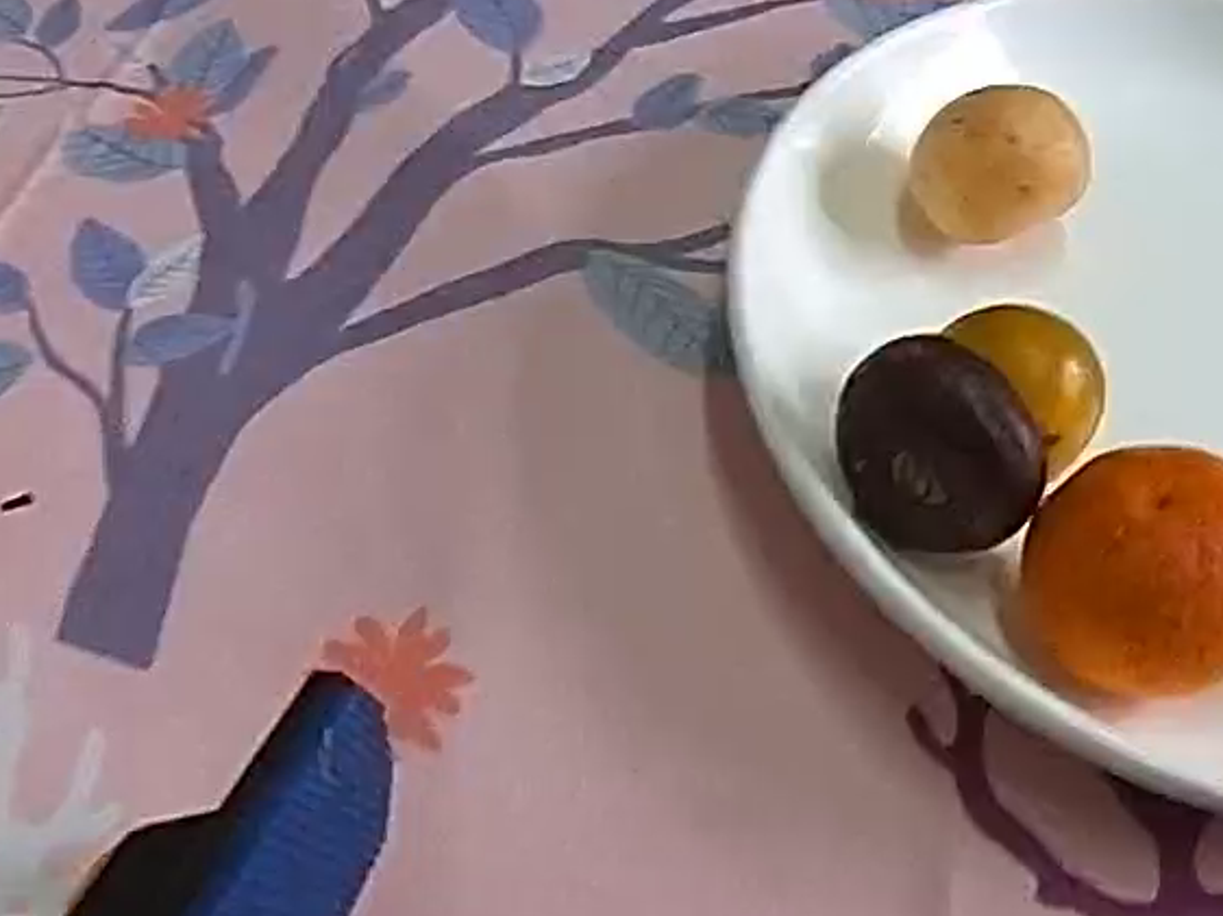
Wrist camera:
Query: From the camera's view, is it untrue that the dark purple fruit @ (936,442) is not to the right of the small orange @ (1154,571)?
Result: no
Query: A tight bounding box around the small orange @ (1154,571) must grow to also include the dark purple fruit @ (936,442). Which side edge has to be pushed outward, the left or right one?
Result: left
